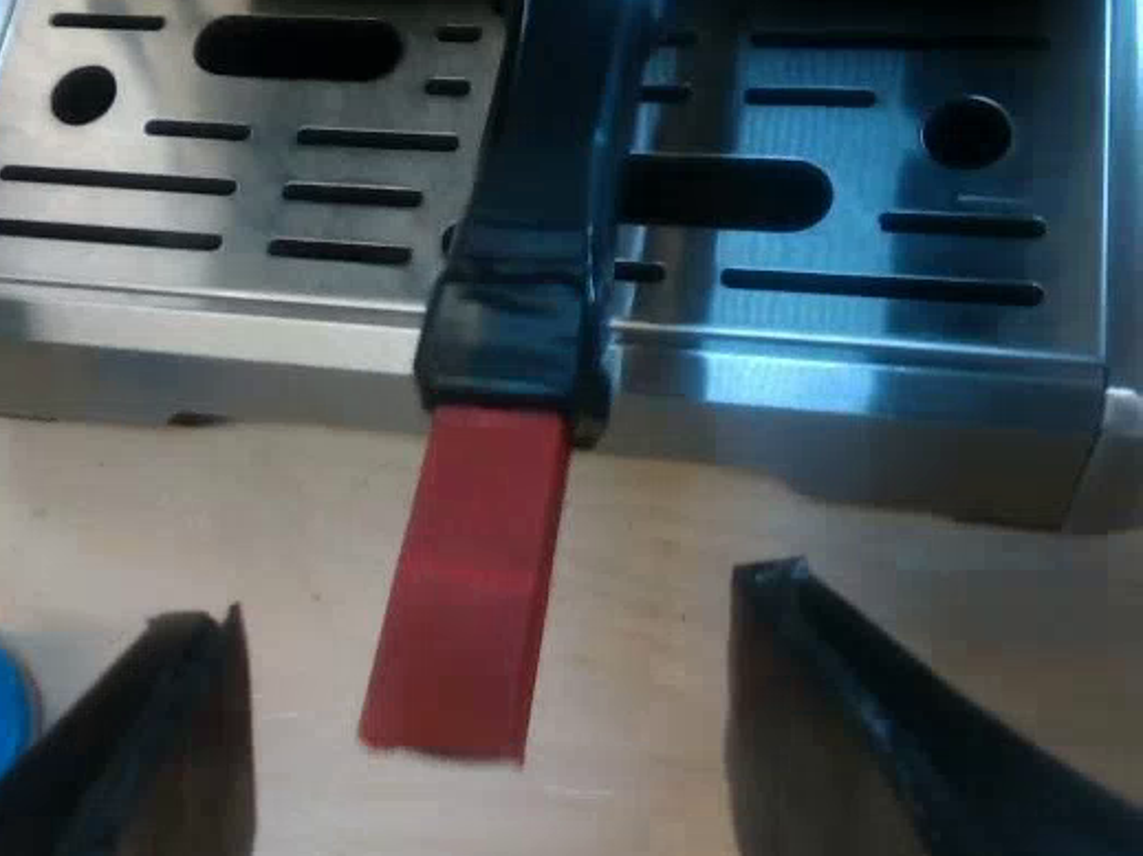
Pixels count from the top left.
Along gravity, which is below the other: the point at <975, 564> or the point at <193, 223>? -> The point at <975, 564>
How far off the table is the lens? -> 0.334 m
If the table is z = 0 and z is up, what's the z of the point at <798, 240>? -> 0.058 m
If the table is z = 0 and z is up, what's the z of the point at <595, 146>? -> 0.162 m
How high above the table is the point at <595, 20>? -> 0.161 m
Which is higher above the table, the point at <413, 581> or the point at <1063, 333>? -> The point at <413, 581>
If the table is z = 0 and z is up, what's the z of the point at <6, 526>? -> 0.000 m
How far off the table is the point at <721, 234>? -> 0.058 m
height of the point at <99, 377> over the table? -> 0.039 m
